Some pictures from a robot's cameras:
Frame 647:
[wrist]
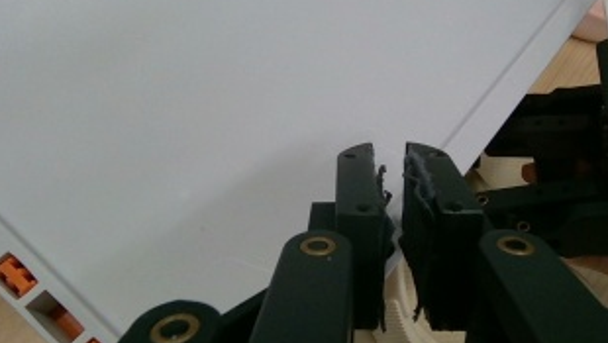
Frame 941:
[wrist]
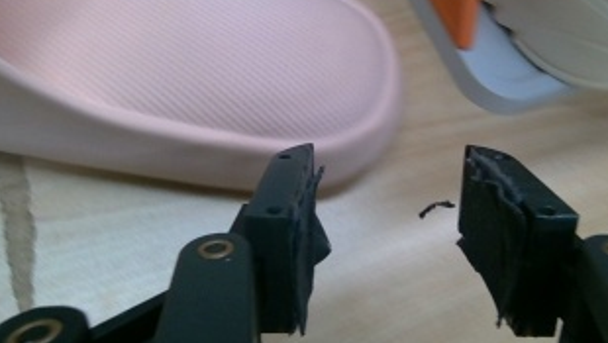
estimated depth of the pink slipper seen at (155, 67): 5.4 inches.
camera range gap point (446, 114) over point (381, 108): 1.4 inches.
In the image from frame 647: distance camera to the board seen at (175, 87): 5.0 inches.
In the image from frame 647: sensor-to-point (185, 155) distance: 4.7 inches.
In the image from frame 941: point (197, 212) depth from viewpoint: 6.0 inches.
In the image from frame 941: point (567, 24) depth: 6.5 inches.
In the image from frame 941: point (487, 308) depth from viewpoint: 6.0 inches.
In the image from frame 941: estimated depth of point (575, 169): 7.2 inches.
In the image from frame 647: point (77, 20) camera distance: 5.3 inches.
